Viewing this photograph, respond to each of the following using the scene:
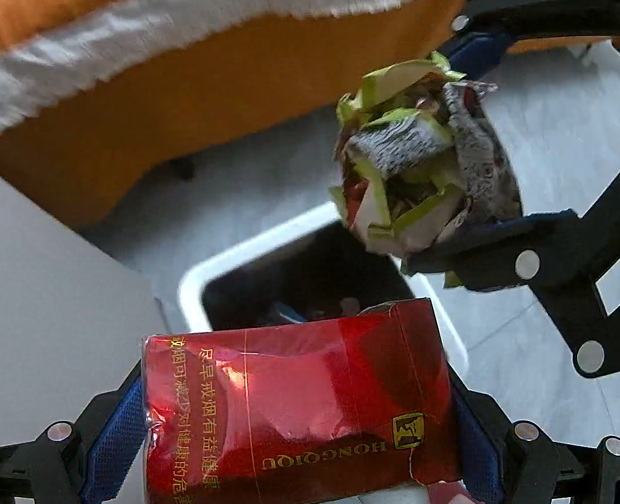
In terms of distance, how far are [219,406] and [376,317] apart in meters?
0.048

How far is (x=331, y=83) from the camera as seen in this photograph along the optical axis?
0.564 m

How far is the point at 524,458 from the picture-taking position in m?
0.058

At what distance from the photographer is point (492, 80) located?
80.9 cm

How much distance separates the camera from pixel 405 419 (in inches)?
3.13

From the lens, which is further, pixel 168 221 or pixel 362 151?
pixel 168 221

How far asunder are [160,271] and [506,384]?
685 mm

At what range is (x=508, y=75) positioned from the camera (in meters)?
0.825

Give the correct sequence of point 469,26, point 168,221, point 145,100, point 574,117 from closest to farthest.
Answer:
point 469,26 < point 145,100 < point 168,221 < point 574,117

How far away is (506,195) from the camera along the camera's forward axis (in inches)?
3.63

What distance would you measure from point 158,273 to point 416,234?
0.623 meters

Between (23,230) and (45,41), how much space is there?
0.201m

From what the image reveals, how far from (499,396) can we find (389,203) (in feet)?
2.002

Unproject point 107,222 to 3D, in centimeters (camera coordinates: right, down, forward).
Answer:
(-43.3, -6.8, 67.4)

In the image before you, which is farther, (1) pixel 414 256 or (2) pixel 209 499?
(1) pixel 414 256

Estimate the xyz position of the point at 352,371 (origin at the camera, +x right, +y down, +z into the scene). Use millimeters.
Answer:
(11, 30, 86)

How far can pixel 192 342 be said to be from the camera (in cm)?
9.0

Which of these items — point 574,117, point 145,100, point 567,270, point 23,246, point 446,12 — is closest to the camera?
point 567,270

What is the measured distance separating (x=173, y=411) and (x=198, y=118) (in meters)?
0.498

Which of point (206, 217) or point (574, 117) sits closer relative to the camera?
point (206, 217)

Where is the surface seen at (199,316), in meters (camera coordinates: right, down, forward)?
(-0.099, 0.057, 0.303)

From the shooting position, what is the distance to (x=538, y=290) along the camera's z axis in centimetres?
7.6

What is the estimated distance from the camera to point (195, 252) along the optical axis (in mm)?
646
